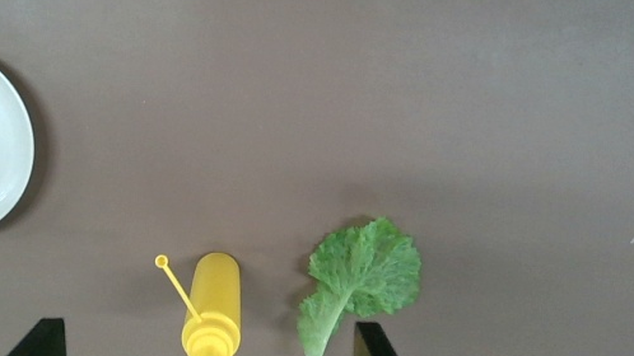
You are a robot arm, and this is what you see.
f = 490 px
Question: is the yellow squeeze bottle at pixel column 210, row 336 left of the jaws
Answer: Yep

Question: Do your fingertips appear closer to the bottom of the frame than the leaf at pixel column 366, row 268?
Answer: Yep

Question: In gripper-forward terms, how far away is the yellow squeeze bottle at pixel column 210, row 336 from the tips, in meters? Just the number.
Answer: 0.207

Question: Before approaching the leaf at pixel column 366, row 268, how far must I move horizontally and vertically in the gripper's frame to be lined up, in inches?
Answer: 5.4 right; 3.9 down

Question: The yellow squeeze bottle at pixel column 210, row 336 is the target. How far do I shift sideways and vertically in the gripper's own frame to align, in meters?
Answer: 0.015 left; 0.107 down

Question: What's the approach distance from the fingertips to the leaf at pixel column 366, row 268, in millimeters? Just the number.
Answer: 335

